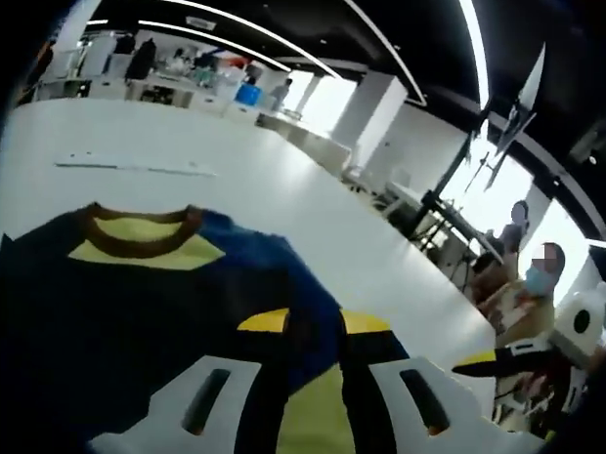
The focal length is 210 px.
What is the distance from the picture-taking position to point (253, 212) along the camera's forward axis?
27.6 cm

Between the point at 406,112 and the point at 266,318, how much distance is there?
16.527 feet

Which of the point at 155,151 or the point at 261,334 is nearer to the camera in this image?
the point at 261,334

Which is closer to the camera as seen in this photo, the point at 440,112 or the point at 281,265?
the point at 281,265

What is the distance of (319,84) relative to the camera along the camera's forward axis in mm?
4603

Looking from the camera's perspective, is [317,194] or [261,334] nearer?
[261,334]

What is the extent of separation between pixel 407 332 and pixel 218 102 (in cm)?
229.3

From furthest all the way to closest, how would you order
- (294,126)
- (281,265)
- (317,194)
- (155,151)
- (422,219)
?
(294,126) → (422,219) → (317,194) → (155,151) → (281,265)

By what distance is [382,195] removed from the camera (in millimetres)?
2238

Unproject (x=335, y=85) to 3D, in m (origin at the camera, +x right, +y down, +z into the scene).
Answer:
(0.786, -3.579, 4.300)

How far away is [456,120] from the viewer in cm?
295.2

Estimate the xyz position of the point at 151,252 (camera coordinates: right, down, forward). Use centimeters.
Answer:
(-12.5, 2.1, 13.5)

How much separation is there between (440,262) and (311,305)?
80.93 inches

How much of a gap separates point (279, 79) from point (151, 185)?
646.2cm

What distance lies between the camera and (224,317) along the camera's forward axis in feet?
0.426

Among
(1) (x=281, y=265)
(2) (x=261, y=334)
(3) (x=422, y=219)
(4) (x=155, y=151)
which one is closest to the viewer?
(2) (x=261, y=334)

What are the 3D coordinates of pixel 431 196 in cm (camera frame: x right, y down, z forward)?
(44.3, -10.5, 61.3)

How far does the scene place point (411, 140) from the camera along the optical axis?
12.211 ft

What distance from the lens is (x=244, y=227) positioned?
0.242 meters

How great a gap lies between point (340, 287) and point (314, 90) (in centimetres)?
582.7

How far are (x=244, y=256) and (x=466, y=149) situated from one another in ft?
2.256

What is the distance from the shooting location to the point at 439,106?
3100 mm

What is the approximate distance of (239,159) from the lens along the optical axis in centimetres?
41.6
